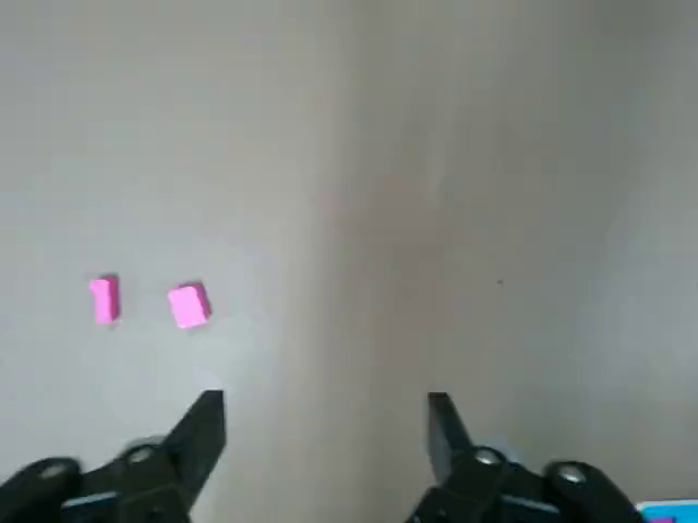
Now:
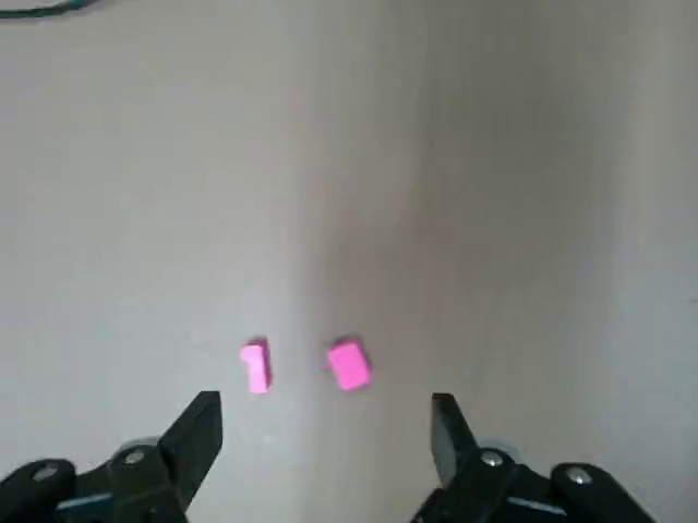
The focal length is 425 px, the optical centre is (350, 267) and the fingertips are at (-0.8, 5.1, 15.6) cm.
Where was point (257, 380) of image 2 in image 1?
[104, 311]
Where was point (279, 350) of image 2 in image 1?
[127, 286]
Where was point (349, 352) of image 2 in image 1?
[187, 294]
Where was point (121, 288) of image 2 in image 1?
out of view
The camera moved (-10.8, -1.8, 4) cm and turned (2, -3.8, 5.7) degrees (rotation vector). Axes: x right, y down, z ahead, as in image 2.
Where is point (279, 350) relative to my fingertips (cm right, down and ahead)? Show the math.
In image 1: (127, 286)
Lens distortion: small
Without the rotation = (127, 286) rotated by (-2, 3.8, -5.7) degrees = (165, 320)
Shift in x = 165 − 279 = -114 px
Pixels from centre = 165 − 350 = -185 px
Depth = (focal length × move right − pixels from centre × move ahead) / shift = (425 × (-10.8) − (-185) × 4) / (-114) = (-4590 − (-740)) / (-114) = -3850 / (-114) = 33.8 cm
Right of the camera = (x − centre x) × depth / focal length = (279 − 350) × 33.8 / 425 = -5.6 cm
Down from the camera = (y − centre y) × depth / focal length = (350 − 267) × 33.8 / 425 = 6.6 cm
Offset = (right, down, depth) − fingertips = (-5.6, 6.6, 33.8) − (-0.8, 5.1, 15.6) = (-4.8, 1.5, 18.2) cm
Between the fingers? no
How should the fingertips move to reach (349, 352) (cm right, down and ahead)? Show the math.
In image 1: (187, 294)
Lens distortion: small
Without the rotation = (187, 294) rotated by (-2, 3.8, -5.7) degrees = (222, 323)
Shift in x = 222 − 349 = -127 px
Pixels from centre = 222 − 350 = -128 px
Depth = (focal length × move right − pixels from centre × move ahead) / shift = (425 × (-10.8) − (-128) × 4) / (-127) = (-4590 − (-512)) / (-127) = -4078 / (-127) = 32.1 cm
Right of the camera = (x − centre x) × depth / focal length = (349 − 350) × 32.1 / 425 = -0.1 cm
Down from the camera = (y − centre y) × depth / focal length = (352 − 267) × 32.1 / 425 = 6.4 cm
Offset = (right, down, depth) − fingertips = (-0.1, 6.4, 32.1) − (-0.8, 5.1, 15.6) = (0.7, 1.3, 16.5) cm
Between the fingers? no
